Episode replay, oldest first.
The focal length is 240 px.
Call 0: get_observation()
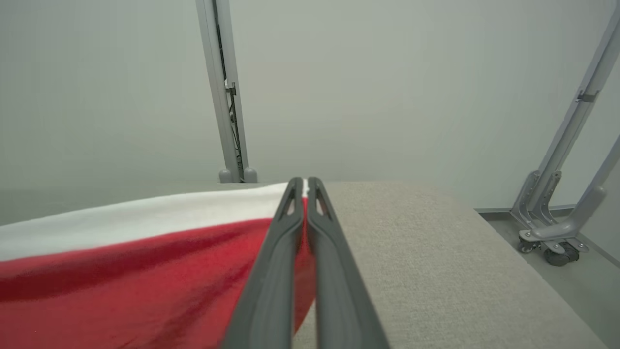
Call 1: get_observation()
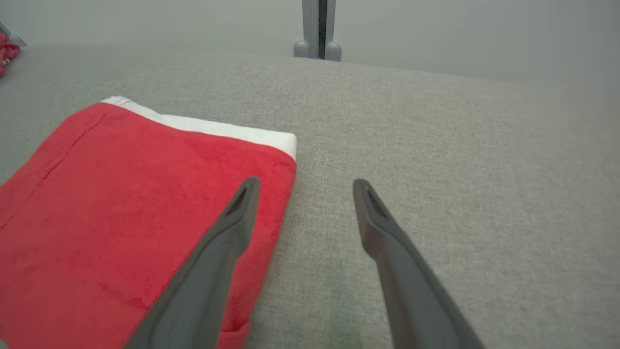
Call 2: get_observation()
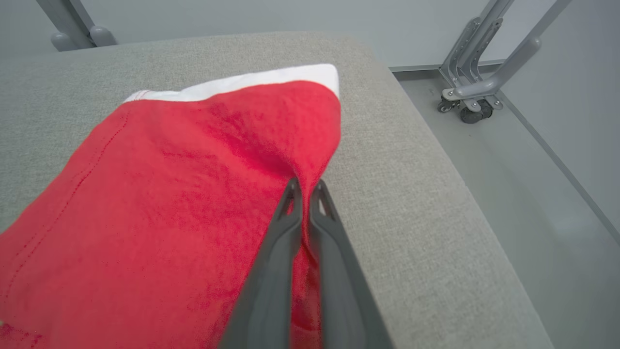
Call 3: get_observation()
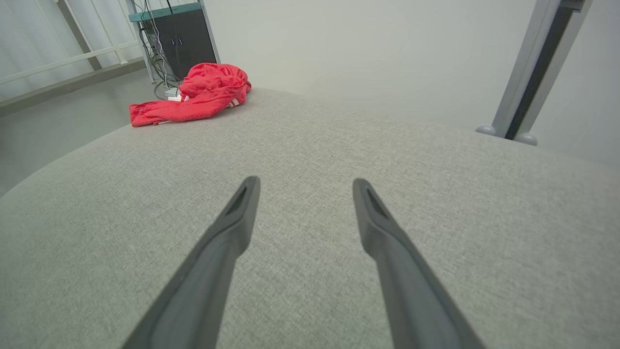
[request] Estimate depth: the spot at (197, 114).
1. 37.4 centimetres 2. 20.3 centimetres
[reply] 1
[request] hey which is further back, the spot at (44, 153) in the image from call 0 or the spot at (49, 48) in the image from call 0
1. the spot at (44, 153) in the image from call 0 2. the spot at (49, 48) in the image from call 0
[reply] 1
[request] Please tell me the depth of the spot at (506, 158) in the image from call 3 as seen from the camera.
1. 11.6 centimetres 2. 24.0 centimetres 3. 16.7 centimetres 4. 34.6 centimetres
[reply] 2
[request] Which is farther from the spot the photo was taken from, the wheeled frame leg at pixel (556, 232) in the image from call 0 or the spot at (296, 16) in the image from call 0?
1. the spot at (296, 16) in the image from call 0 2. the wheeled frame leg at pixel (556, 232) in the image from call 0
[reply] 2
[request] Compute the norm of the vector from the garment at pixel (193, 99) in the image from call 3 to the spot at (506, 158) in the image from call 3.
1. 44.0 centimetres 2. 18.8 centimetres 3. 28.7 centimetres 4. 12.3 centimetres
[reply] 1
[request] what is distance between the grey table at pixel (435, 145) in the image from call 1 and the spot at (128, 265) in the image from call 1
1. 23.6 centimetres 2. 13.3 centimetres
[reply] 1
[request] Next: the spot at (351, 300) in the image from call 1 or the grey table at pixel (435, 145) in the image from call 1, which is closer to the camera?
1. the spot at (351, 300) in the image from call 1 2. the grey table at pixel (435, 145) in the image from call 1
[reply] 1
